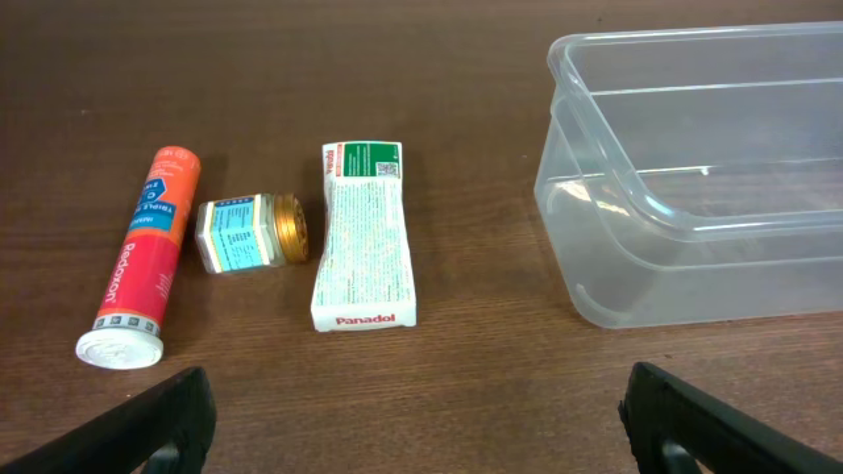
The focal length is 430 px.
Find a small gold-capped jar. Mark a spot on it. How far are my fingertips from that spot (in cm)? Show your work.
Where the fingertips would meet: pixel (419, 389), depth ~ 9.5 cm
Small gold-capped jar: pixel (250, 233), depth ~ 22.0 cm
Forward = object depth - fingertip depth = 22.0 - 9.5 = 12.5 cm
Right of the fingertips ~ -8.8 cm
Down from the fingertips ~ -3.6 cm
Total distance = sqrt(forward**2 + right**2 + down**2) = sqrt(12.5**2 + (-8.8)**2 + (-3.6)**2) = 15.7 cm
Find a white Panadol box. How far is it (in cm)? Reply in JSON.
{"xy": [365, 235], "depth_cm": 22.9}
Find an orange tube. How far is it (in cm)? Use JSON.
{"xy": [138, 257], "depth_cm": 21.8}
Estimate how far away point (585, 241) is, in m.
0.21
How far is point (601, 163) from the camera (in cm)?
17.3
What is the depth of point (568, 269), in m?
0.24
